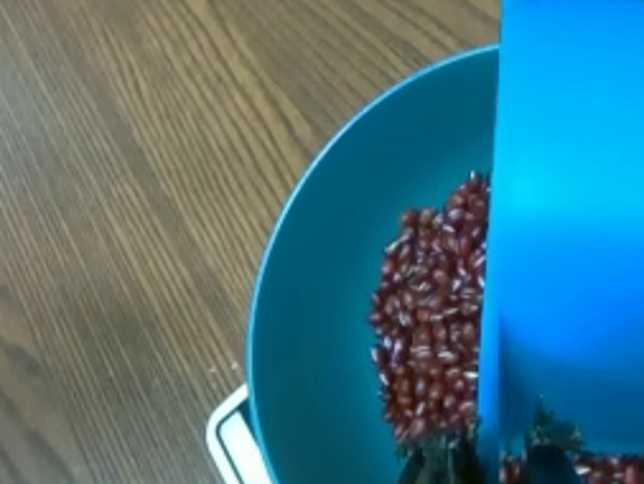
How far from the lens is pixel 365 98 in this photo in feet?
1.25

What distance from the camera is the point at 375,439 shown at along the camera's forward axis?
0.923 ft

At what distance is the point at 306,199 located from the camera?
26.6cm

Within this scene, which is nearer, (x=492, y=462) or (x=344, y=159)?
(x=492, y=462)

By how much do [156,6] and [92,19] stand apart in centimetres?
3.9

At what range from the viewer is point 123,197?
42.8 cm

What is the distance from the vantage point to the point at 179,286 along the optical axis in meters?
0.40

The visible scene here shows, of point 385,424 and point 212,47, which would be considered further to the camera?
point 212,47

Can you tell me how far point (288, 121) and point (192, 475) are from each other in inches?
6.27

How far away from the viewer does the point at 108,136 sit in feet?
1.45

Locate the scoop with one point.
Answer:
(640,215)

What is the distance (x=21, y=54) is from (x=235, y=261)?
189 mm

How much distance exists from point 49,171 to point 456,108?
0.844 feet

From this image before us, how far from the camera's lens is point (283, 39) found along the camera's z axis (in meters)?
0.41

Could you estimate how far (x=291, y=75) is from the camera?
40.2 centimetres

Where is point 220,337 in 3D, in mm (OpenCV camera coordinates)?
(-41, 41, 384)

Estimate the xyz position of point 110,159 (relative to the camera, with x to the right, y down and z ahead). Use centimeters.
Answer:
(-10.0, -4.2, 43.7)

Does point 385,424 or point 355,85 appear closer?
point 385,424

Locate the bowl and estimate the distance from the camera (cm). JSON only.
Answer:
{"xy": [319, 317], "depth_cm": 28.0}
